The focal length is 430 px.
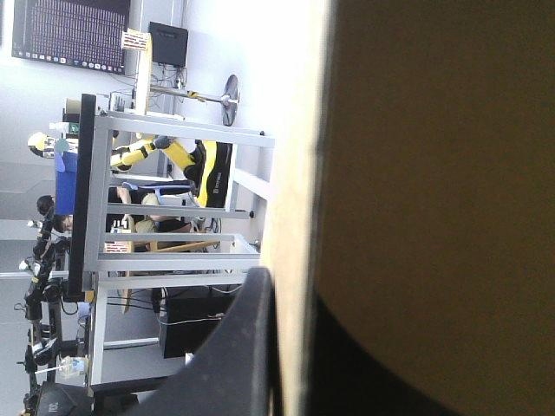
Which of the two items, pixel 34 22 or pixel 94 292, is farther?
pixel 34 22

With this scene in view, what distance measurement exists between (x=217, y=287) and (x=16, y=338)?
5.748 ft

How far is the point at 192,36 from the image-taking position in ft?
16.626

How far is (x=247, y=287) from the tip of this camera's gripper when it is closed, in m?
0.021

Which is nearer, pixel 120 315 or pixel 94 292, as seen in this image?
pixel 94 292

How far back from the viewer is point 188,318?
2.526 metres

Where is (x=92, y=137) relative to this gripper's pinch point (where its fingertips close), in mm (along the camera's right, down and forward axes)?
(-716, -226, 1577)

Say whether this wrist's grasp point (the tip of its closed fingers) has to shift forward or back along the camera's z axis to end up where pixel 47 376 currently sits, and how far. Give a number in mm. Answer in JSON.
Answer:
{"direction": "forward", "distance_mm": 2038}

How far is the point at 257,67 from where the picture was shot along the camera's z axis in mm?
3148

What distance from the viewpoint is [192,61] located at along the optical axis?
16.304 ft

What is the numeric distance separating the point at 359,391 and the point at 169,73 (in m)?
5.542

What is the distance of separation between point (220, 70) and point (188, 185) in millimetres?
1151

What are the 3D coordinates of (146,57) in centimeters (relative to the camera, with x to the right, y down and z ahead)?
(-100.2, -101.3, 338.1)

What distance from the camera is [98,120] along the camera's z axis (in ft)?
5.706

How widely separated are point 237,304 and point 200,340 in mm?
2674

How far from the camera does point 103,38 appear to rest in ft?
16.459

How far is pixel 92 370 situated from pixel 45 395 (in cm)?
42.7

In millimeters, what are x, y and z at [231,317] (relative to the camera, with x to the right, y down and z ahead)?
(-9, 27, 89)

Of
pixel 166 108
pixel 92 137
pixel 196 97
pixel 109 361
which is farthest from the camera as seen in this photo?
pixel 166 108

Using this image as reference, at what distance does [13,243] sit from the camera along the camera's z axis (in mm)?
4256

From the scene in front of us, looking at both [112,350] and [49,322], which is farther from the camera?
[112,350]

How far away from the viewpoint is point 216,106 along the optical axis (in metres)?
3.985

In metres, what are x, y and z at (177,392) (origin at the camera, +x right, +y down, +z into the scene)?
(-0.014, 0.031, 0.064)

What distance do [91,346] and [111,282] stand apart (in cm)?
43.1

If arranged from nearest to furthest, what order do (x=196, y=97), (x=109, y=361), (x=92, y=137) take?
1. (x=92, y=137)
2. (x=109, y=361)
3. (x=196, y=97)

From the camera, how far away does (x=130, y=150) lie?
352.7cm

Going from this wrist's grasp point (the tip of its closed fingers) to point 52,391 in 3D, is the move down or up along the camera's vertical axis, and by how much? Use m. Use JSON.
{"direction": "down", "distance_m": 0.817}
